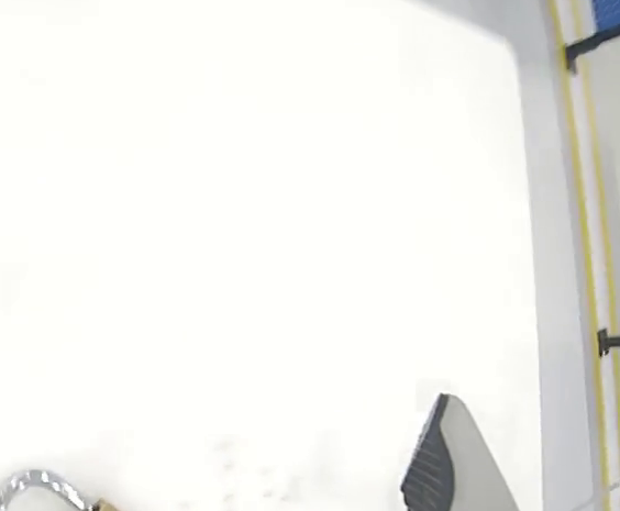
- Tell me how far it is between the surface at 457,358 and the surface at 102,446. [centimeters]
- The distance is about 34.3 cm.
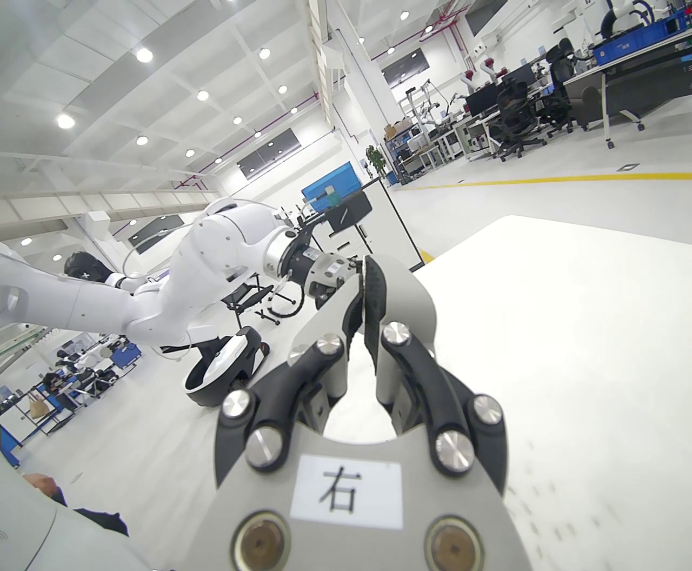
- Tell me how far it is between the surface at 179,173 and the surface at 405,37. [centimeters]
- The distance is about 660.2 cm.
